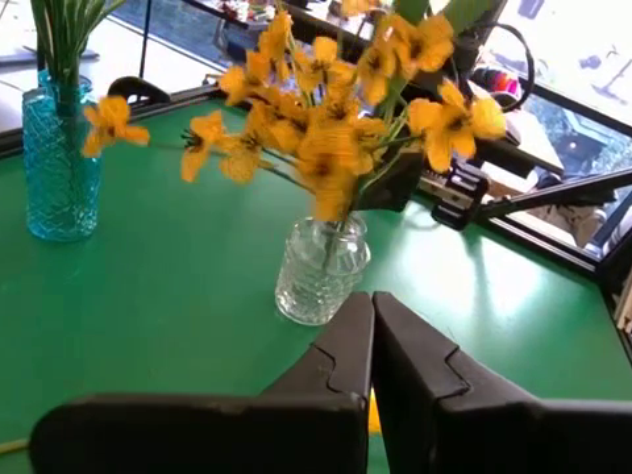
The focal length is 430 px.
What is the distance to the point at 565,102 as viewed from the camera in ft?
10.700

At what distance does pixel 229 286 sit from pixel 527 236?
551mm

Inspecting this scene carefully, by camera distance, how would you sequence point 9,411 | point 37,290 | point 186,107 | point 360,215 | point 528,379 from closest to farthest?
point 9,411 < point 37,290 < point 528,379 < point 360,215 < point 186,107

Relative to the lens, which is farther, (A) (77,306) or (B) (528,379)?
(B) (528,379)

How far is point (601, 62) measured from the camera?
3132 mm

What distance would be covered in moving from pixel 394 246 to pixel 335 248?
0.821 feet

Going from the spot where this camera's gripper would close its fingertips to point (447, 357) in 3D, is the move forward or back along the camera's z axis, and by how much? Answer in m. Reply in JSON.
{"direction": "back", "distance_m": 0.039}

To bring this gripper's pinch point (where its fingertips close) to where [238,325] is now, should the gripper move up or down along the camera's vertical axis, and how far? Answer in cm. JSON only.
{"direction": "down", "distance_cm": 5.7}

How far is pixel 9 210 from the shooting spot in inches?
15.32

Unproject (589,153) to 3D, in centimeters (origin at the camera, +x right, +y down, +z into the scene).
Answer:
(217.3, -66.5, 335.2)

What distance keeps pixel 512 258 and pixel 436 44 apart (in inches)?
20.13

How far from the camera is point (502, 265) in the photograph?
63.8 cm

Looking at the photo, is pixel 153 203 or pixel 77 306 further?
pixel 153 203

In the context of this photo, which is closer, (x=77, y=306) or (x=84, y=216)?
(x=77, y=306)

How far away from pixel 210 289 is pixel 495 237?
20.21 inches

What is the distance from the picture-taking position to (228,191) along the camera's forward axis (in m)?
0.546

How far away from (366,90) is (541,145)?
1.075 metres

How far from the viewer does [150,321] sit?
13.42 inches

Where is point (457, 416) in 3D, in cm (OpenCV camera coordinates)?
(1.6, 2.0, 4.7)

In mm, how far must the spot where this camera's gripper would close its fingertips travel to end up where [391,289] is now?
390

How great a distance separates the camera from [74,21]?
29.1 centimetres

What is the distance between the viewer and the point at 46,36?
0.291 m

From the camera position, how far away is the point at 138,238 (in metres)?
0.417

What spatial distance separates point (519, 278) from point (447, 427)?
24.99 inches

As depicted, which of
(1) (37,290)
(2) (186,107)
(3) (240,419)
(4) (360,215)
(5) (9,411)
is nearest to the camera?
(3) (240,419)

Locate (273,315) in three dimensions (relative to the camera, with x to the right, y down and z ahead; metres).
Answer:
(-0.039, 0.072, 0.394)

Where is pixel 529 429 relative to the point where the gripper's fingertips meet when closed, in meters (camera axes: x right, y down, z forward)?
(0.007, -0.004, -0.074)
